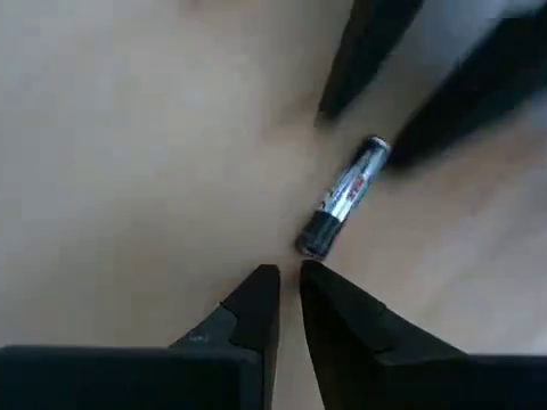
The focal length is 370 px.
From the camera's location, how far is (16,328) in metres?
0.070

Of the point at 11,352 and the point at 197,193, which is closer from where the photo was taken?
the point at 11,352

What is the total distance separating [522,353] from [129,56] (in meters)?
0.139

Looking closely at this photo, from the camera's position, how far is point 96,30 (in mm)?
89

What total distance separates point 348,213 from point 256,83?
1.66 inches

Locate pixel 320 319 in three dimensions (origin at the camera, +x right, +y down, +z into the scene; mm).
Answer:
(10, 24, 78)

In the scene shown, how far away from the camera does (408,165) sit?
0.108 m

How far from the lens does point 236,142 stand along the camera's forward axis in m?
0.093

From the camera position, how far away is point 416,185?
0.360ft

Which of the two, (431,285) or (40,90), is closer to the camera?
(40,90)

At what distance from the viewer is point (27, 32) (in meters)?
0.084

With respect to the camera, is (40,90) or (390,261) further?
(390,261)

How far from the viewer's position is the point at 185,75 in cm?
9.4

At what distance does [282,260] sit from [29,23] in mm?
85

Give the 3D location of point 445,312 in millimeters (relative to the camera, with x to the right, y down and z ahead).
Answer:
(47, 30, 105)

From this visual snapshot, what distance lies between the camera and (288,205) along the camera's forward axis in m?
0.095

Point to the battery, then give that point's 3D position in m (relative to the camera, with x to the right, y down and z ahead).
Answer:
[344, 197], at (0.018, -0.002, 0.098)

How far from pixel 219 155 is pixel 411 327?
0.056 m
